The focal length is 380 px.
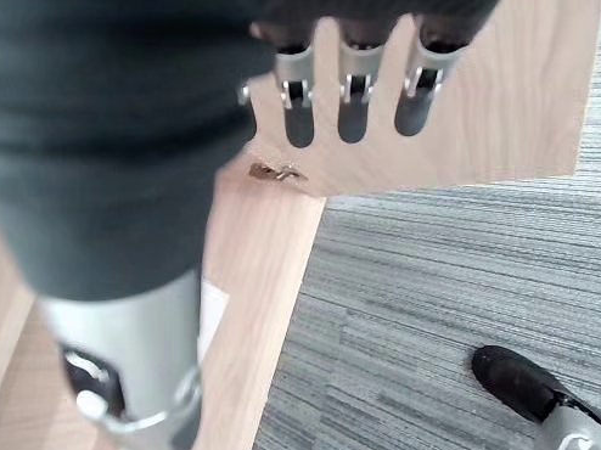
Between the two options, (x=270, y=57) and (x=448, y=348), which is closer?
(x=270, y=57)

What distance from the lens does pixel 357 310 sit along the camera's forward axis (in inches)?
25.83

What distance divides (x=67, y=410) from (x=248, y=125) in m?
0.710

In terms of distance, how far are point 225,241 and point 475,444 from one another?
0.508 meters

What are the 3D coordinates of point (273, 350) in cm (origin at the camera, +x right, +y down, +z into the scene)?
(-4.8, 22.1, 66.3)

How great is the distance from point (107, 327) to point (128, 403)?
0.83 inches

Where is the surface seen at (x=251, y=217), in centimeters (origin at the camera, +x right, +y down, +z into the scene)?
(-9.6, -1.5, 74.4)

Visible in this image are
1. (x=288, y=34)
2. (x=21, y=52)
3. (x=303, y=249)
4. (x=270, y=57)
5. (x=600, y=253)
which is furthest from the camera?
(x=303, y=249)

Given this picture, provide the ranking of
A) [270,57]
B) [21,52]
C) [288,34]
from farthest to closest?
[288,34], [270,57], [21,52]

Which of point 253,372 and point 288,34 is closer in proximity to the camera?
point 288,34

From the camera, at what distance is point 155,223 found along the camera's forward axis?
0.063 metres

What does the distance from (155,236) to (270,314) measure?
2.073 feet

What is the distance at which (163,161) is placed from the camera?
0.189ft

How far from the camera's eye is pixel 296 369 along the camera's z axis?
660mm

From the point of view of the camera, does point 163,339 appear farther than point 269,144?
No

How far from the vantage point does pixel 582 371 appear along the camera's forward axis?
0.494 m

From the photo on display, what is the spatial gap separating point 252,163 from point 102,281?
67.5cm

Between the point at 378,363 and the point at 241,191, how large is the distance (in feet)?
1.339

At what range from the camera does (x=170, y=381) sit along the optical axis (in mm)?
82

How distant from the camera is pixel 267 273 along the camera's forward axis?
702 millimetres

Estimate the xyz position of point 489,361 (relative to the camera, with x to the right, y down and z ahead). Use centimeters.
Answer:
(25.6, 18.6, 52.7)

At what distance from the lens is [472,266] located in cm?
60.2

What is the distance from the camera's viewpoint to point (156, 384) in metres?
0.080
